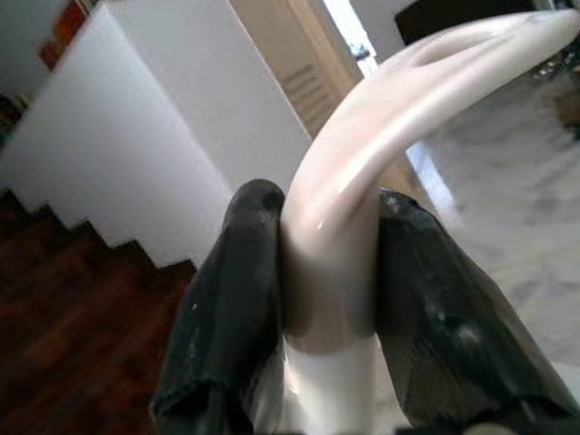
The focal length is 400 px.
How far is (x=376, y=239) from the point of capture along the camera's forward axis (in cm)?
7.1

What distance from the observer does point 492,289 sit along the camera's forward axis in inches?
2.47

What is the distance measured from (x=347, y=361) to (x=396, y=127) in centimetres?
5.0

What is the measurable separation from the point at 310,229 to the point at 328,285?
12 millimetres

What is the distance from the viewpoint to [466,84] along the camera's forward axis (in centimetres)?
6.0

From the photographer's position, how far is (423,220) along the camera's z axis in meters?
0.072

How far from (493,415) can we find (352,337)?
1.06 inches

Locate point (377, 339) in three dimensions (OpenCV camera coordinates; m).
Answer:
(0.019, 0.027, 0.087)

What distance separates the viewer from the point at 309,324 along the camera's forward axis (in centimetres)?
7.8

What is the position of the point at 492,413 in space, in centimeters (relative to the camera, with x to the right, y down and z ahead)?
(3.3, 3.2, 6.6)

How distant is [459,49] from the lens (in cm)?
6.9

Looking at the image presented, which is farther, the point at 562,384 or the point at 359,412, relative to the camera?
the point at 359,412

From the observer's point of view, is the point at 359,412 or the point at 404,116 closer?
the point at 404,116

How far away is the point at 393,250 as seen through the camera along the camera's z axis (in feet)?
0.226

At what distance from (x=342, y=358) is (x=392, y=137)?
0.157 ft

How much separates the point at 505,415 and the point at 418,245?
0.099 feet

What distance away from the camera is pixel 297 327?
0.081 metres

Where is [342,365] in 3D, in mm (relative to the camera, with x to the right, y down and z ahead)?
(11, 31, 85)

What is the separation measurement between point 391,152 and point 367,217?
0.012 metres

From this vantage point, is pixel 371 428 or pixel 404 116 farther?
pixel 371 428

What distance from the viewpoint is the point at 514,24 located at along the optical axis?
6.3 centimetres
